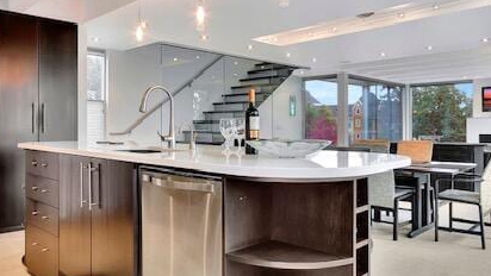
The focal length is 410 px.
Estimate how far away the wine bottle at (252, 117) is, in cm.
227.5
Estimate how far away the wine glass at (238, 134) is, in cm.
223.3
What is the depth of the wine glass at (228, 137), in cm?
219.7
